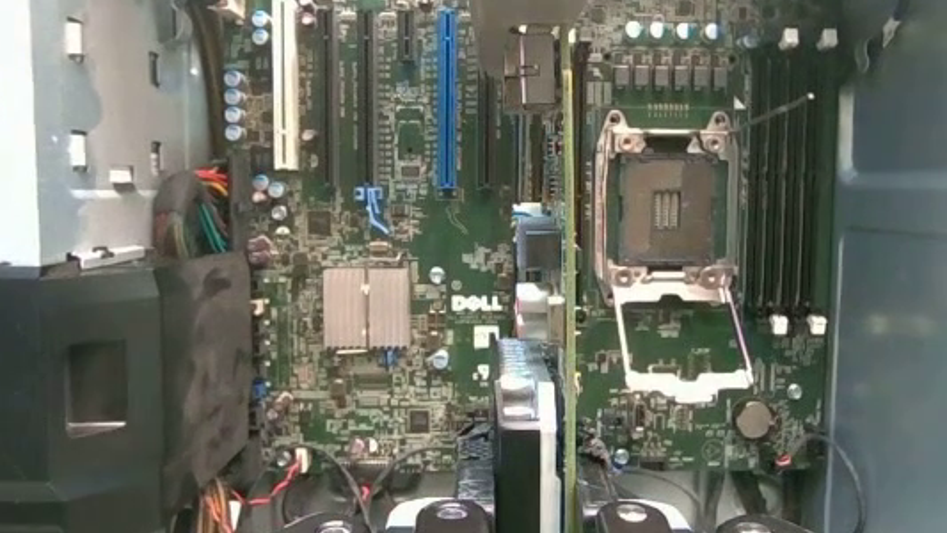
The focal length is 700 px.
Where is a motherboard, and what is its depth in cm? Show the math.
Pixel: (388, 185)
Edge pixels: (231, 177), (828, 177)
Apparent span = 828 - 231 = 597 px
Physical span ≈ 31.0 cm
Depth = focal length × physical span / apparent span = 700 × 31.0 / 597 = 36.3 cm
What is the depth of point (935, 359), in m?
0.293
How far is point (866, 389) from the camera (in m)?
0.345
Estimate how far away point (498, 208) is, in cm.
36.8
